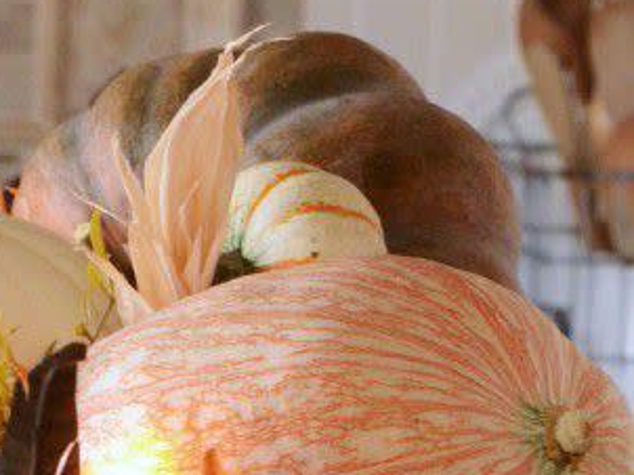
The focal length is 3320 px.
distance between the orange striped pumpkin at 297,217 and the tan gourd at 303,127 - 0.3 m
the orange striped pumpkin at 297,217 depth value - 1.3 m
